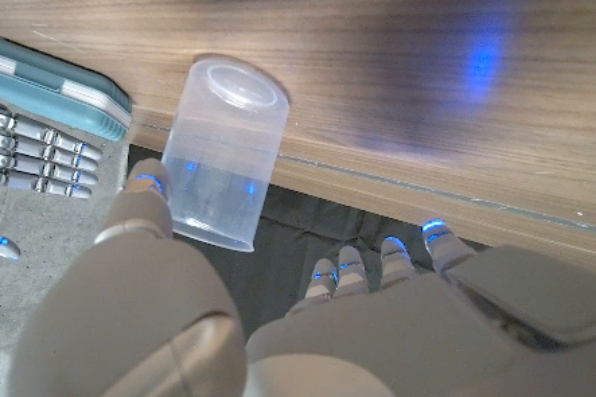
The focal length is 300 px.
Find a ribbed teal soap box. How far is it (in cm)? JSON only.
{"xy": [50, 86], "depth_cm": 26.5}
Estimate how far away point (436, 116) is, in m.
0.152
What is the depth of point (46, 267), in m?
0.814
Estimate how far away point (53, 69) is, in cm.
26.3
